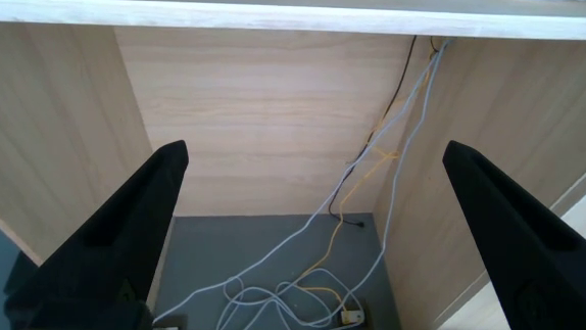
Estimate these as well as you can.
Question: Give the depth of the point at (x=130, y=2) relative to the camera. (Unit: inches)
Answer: About 8.4 inches from the camera.

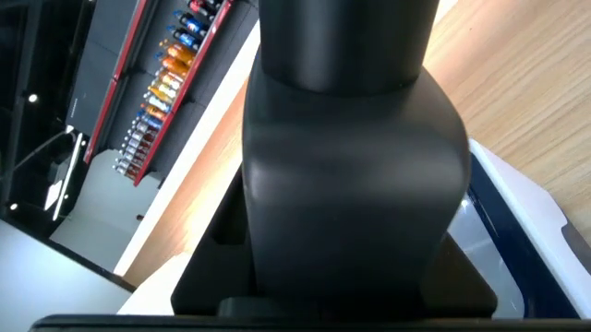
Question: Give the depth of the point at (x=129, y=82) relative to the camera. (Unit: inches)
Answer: About 80.5 inches from the camera.

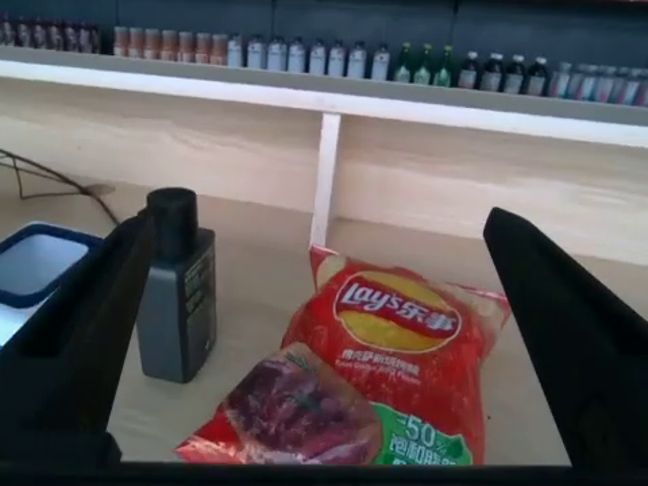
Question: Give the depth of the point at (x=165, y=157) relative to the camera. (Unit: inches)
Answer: About 24.0 inches from the camera.

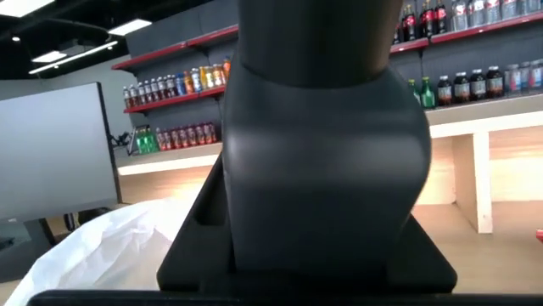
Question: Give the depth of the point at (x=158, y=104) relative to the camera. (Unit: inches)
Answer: About 91.4 inches from the camera.

